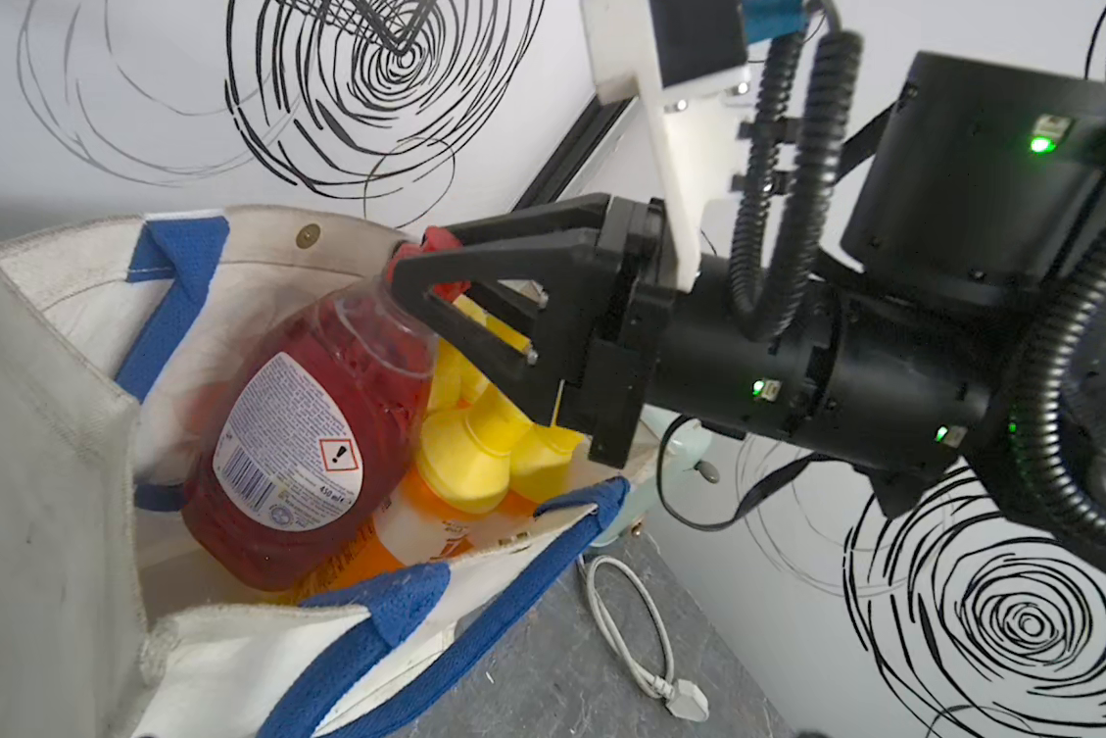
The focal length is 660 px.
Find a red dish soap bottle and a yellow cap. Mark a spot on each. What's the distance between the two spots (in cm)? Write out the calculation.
Red dish soap bottle: pixel (302, 459), depth ≈ 29.2 cm
Yellow cap: pixel (472, 438), depth ≈ 31.6 cm
Gap across the image ≈ 7.6 cm
Depth gap = 31.6 - 29.2 = 2.4 cm
Total distance = √(gap across the image² + depth gap²) = √(7.6² + 2.4²) = 8.0 cm
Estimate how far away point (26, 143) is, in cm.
44.1
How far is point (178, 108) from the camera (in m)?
0.493
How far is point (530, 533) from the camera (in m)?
0.273
